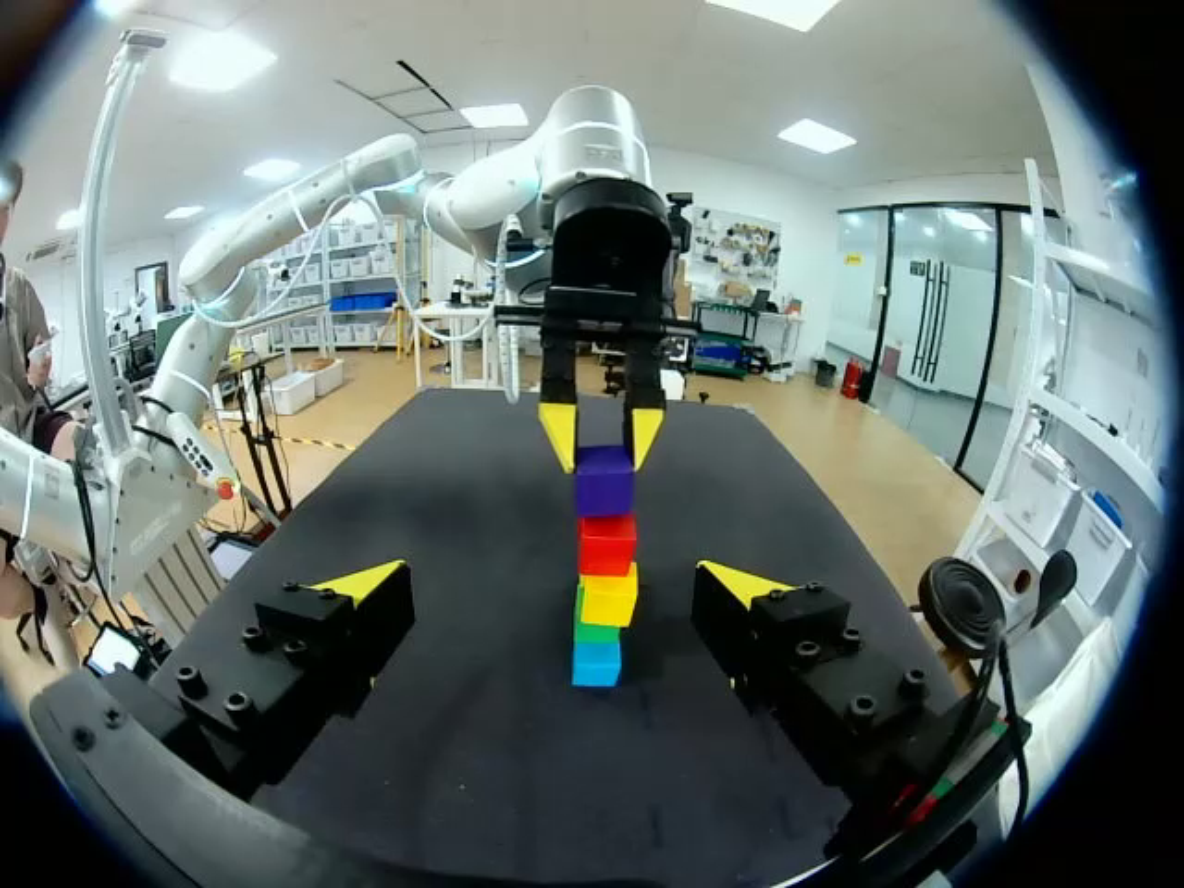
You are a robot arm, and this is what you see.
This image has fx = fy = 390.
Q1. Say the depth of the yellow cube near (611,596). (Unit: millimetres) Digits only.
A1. 208

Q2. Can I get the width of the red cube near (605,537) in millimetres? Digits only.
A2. 31

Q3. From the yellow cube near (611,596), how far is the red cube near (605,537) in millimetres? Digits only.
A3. 36

